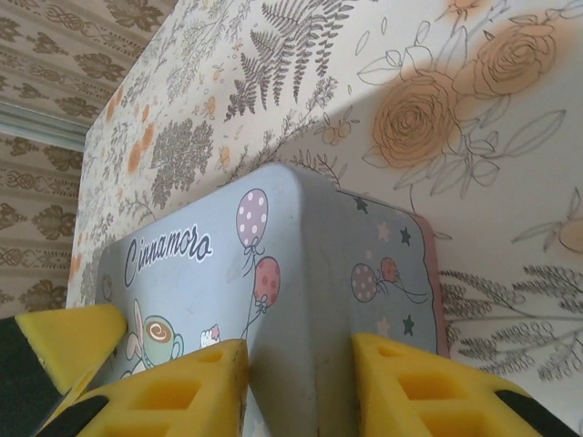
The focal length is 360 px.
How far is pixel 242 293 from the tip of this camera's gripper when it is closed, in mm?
22

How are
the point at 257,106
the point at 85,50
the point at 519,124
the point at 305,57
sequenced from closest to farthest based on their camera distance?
1. the point at 519,124
2. the point at 305,57
3. the point at 257,106
4. the point at 85,50

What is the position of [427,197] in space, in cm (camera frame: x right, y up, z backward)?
(5.4, 0.9, -14.5)

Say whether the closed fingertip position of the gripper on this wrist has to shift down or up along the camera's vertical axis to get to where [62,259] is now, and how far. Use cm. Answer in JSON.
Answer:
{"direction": "down", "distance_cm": 4.1}

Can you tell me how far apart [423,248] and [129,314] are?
0.410ft

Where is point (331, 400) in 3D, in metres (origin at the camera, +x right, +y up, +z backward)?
(0.008, -0.040, -0.078)

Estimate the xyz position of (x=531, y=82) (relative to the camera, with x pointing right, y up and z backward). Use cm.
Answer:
(8.3, 4.7, -12.2)

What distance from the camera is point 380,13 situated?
0.178m

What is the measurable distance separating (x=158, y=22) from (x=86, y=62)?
157 mm

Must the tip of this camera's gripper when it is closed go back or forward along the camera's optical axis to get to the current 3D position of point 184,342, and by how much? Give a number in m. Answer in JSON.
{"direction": "forward", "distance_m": 0.024}

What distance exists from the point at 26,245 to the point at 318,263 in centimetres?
73.3

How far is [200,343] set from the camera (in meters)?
0.111

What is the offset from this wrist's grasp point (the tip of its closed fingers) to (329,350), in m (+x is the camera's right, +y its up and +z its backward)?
(0.007, 0.006, 0.012)

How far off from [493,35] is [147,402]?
16.3 cm

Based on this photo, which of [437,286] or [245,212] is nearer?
[245,212]

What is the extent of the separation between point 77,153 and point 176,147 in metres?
0.511

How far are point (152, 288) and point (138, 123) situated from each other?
359 millimetres

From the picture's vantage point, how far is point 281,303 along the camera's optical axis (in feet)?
0.281

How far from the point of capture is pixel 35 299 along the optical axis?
62.2 centimetres

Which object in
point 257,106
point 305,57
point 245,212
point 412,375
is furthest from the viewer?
point 257,106

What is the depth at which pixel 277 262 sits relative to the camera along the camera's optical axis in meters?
0.089

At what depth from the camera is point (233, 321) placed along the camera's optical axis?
0.325ft

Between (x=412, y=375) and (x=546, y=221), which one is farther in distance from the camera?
(x=546, y=221)

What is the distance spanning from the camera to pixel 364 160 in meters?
0.171

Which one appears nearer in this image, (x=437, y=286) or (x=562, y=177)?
(x=562, y=177)

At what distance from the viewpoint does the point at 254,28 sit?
266mm

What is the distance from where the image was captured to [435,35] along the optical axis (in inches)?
6.02
